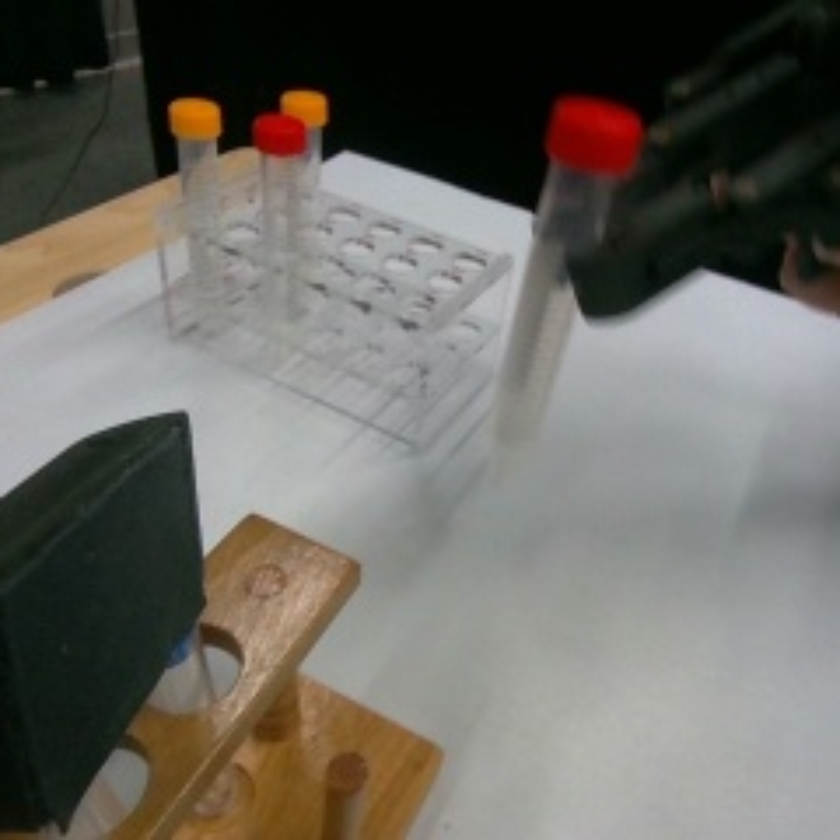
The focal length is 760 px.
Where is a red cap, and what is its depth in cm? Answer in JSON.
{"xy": [593, 138], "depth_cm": 17.4}
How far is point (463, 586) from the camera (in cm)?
30.4
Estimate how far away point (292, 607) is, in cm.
18.6
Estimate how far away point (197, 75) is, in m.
1.35
